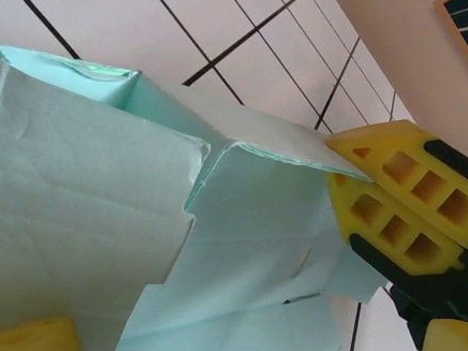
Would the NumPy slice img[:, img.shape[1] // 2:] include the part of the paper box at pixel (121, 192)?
no

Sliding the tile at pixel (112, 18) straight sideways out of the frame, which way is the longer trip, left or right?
right

